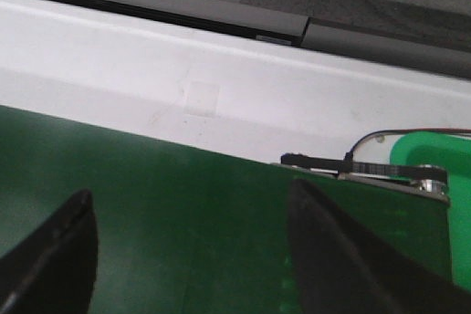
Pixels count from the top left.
the green tray at <456, 154> distance (gripper tips): 33.5 centimeters.
